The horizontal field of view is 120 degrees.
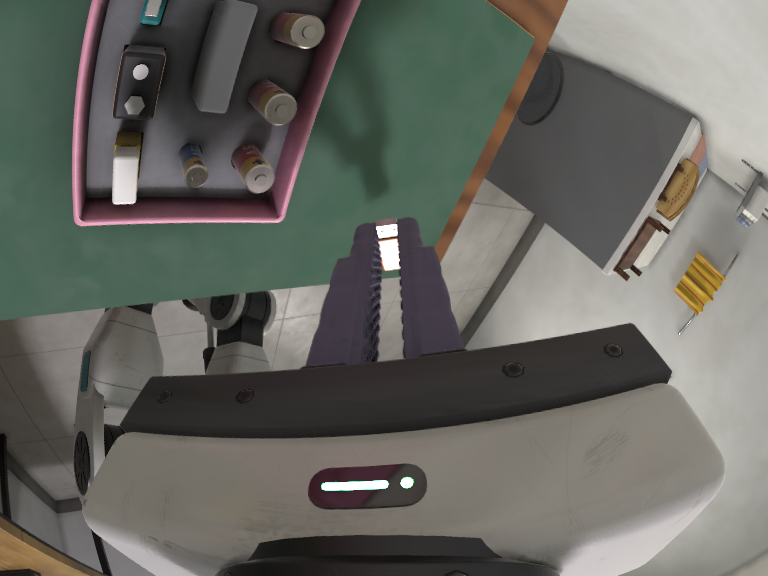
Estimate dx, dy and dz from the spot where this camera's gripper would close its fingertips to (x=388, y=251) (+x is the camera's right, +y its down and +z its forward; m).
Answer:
(0.000, 0.005, 0.016)

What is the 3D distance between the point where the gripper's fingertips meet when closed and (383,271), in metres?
0.135

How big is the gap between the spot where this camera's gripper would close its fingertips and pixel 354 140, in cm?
7.7

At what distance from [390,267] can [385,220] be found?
5.1cm

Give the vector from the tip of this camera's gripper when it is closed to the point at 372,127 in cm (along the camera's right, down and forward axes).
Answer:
(-1.1, -8.0, 2.3)

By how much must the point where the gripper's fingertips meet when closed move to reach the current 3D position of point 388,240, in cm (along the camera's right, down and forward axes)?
(0.0, 0.0, 0.4)

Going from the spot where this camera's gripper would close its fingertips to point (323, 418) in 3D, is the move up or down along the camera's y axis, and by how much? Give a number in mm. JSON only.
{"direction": "down", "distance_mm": 53}

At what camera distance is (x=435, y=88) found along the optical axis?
0.760 ft

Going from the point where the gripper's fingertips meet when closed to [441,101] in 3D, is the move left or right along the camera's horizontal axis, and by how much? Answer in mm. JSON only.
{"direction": "right", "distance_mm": 39}

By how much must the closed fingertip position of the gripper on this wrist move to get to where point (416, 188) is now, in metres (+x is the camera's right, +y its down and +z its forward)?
(0.024, -0.054, 0.084)

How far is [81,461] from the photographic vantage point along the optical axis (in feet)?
1.178

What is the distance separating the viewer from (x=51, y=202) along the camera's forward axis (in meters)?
0.137

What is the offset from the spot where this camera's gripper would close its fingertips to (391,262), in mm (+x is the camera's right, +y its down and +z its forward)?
(2, 11, 31)

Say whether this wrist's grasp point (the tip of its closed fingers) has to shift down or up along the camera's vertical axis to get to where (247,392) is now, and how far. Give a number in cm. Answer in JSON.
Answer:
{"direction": "down", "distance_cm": 5.1}

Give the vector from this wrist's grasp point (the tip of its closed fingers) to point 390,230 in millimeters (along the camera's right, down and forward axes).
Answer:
(1, -5, -3)

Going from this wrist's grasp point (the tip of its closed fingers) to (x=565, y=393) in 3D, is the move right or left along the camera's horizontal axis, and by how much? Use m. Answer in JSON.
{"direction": "right", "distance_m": 0.032}

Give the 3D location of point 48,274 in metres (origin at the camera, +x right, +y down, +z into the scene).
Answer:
(-0.205, -0.008, 0.158)

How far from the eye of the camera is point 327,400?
0.072 m
